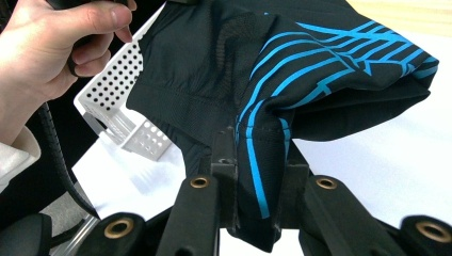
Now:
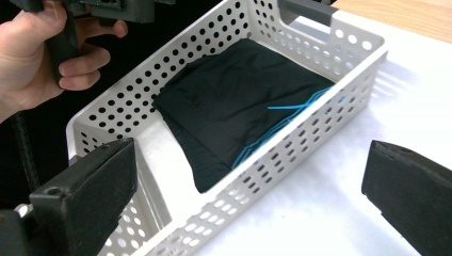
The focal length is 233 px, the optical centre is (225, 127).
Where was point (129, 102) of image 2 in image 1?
[111, 83]
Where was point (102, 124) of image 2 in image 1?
[96, 99]
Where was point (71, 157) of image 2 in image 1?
[83, 113]
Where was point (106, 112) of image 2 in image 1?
[97, 91]
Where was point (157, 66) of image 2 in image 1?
[124, 57]
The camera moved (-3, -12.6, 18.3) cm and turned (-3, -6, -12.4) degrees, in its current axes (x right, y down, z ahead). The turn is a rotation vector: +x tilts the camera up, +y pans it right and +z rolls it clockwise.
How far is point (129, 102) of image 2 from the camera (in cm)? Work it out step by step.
In image 1: (111, 83)
Lens distortion: small
Corrected for the turn = (111, 83) rotated by (3, 6, 12.4) degrees = (151, 52)
Parallax in y = 52 - 102 = -50 px
Pixels from centre = 52 - 127 = -75 px
Depth = (focal length * move down - pixels from centre * move ahead) / parallax = (233 * (-12.6) - (-75) * 18.3) / (-50) = (-2935.8 - (-1372.5)) / (-50) = -1563.3 / (-50) = 31.3 cm
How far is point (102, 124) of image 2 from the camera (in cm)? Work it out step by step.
In image 1: (96, 99)
Lens distortion: small
Corrected for the turn = (96, 99) rotated by (3, 6, 12.4) degrees = (135, 65)
Parallax in y = 65 - 124 = -59 px
Pixels from centre = 65 - 127 = -62 px
Depth = (focal length * move down - pixels from centre * move ahead) / parallax = (233 * (-12.6) - (-62) * 18.3) / (-59) = (-2935.8 - (-1134.6)) / (-59) = -1801.2 / (-59) = 30.5 cm
